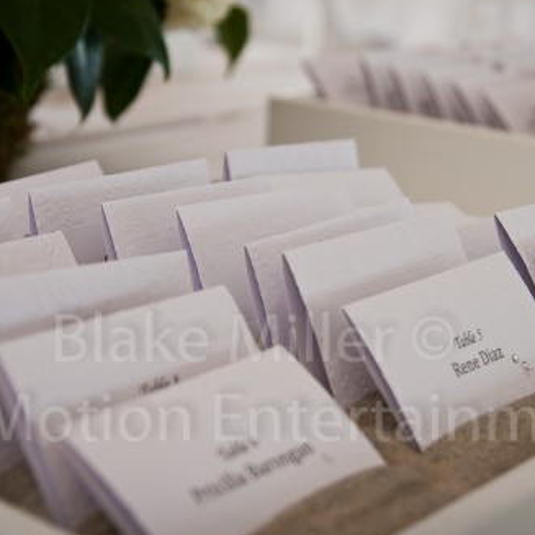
> What distance is the escort card at (108, 377) from the camera at?
around 60.2cm
> Give me the longest visible dimension of the escort card at (108, 377).
around 9.0cm
